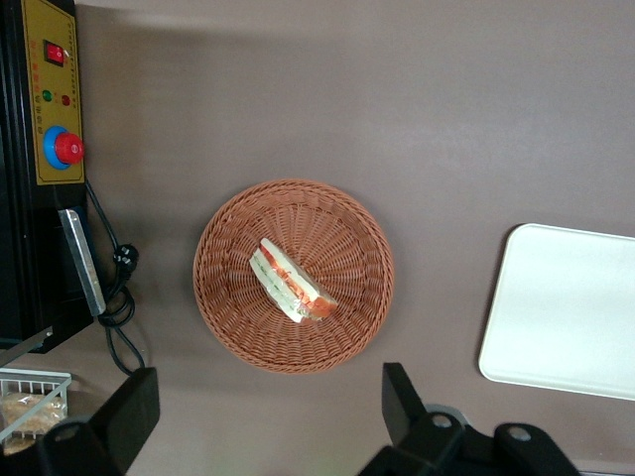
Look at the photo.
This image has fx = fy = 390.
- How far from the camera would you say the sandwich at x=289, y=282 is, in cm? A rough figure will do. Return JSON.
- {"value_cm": 52}
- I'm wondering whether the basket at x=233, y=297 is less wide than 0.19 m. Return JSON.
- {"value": false}
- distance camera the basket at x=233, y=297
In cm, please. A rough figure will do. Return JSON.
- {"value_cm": 61}
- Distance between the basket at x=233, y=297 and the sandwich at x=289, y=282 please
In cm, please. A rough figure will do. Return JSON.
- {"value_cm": 14}
